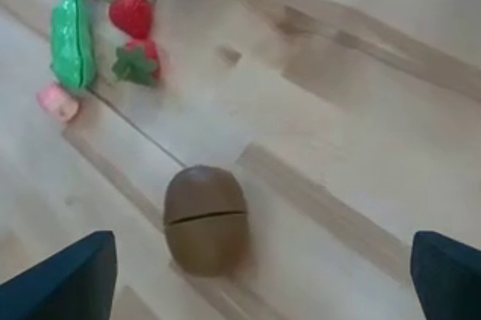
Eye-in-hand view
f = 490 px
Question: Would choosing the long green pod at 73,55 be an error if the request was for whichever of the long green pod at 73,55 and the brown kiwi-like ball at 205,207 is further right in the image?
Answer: yes

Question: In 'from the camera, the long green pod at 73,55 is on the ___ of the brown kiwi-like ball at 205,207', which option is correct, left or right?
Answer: left

